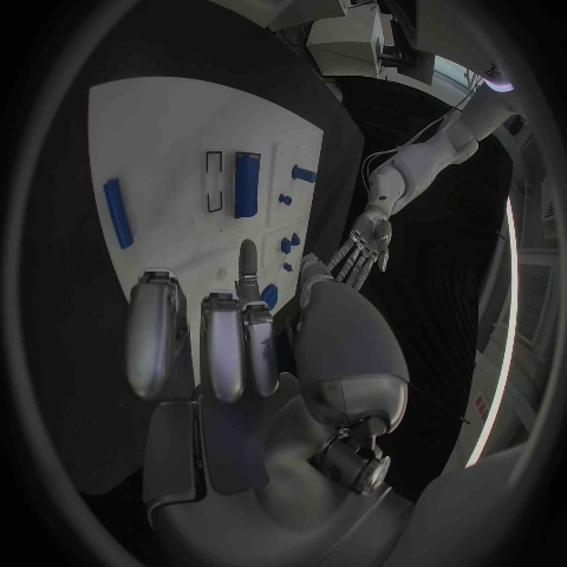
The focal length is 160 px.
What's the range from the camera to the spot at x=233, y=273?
0.242 m or so.
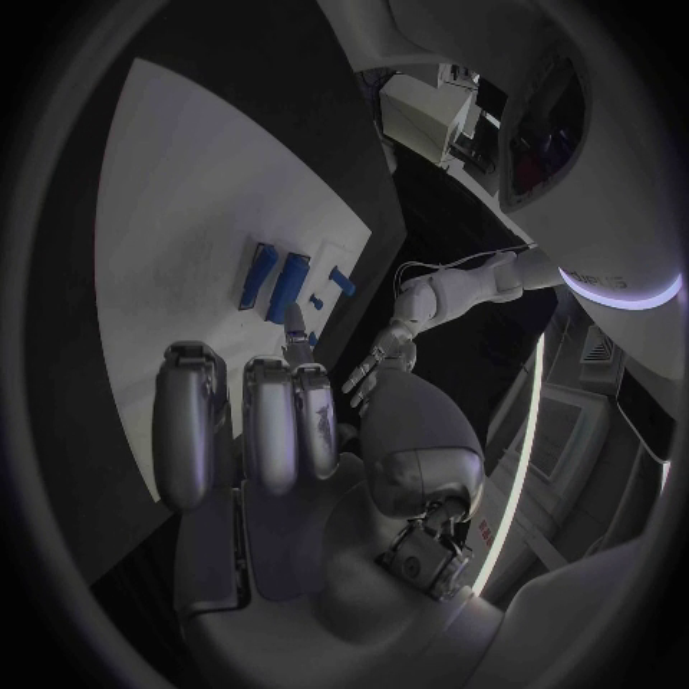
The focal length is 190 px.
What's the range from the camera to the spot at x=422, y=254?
1.142 m or so.
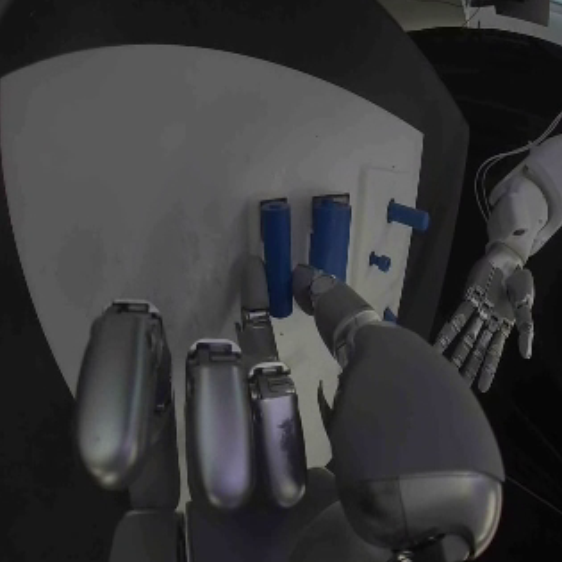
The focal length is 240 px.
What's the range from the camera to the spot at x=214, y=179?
0.122 m or so.
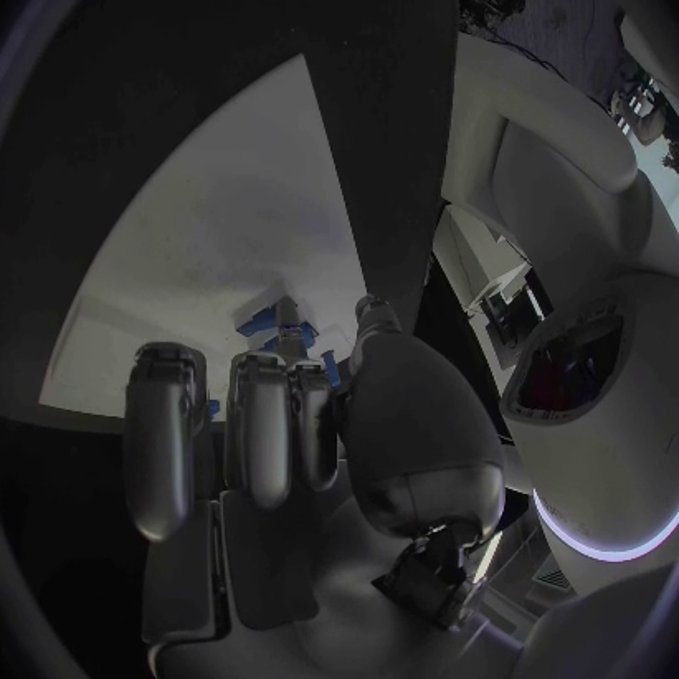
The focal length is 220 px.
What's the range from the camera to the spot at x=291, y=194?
0.120 m or so.
